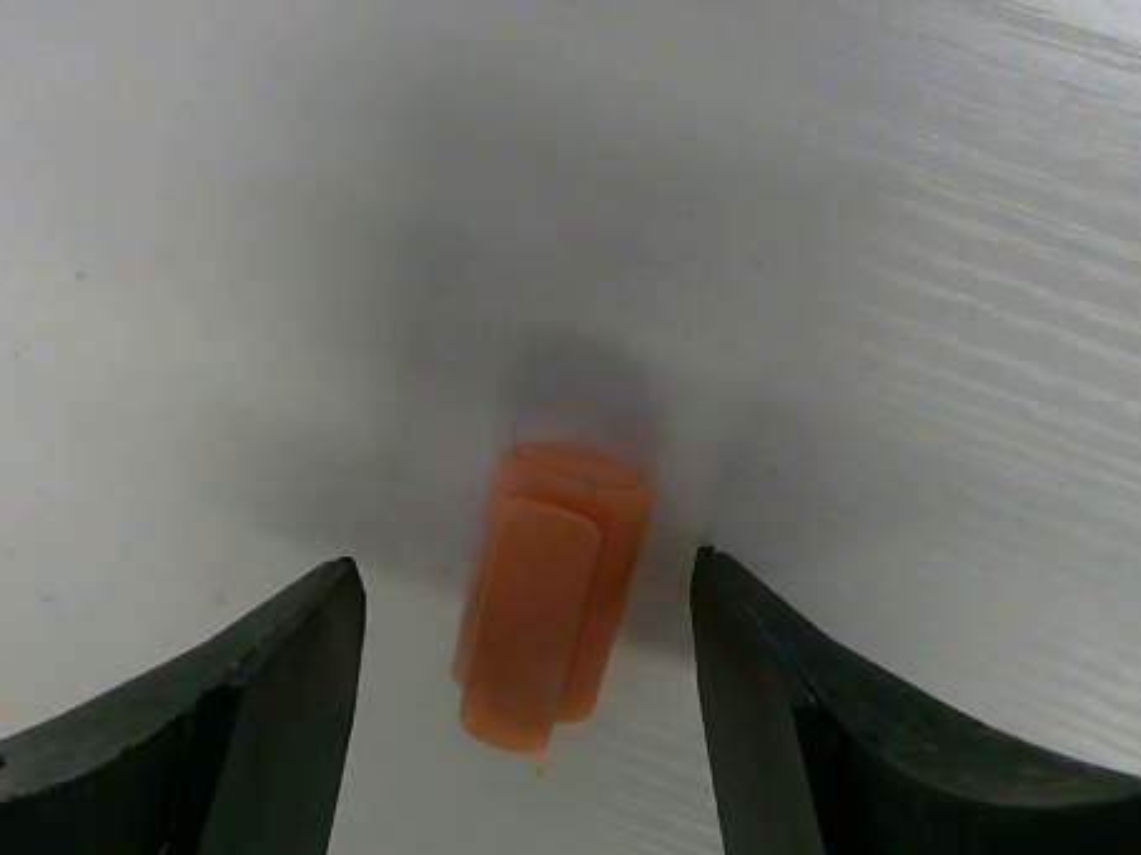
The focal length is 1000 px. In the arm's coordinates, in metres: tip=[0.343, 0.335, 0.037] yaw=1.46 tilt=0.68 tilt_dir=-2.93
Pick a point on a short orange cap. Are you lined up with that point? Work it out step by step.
Short orange cap: pixel (552, 592)
Going straight down, the gripper lands at: (526, 577)
Error right in the picture: about 0.007 m
Error up in the picture: about 0.001 m
Picture right, in the arm's axes = (cos(yaw), sin(yaw)) = (cos(1.46), sin(1.46)) = (0.111, 0.994)
Picture up, in the arm's axes = (-sin(yaw), cos(yaw)) = (-0.994, 0.111)
Move = error right * picture right + error up * picture up = 0.007 * (0.111, 0.994) + 0.001 * (-0.994, 0.111) = (0.000, 0.007) m
Target = tip + move = (0.343, 0.335) + (0.000, 0.007) = (0.343, 0.342) m
Distance to move = sqrt(0.000^2 + 0.007^2) = 0.007 m
Lined up (within 0.02 m)? 0.007 < 0.02, so yes
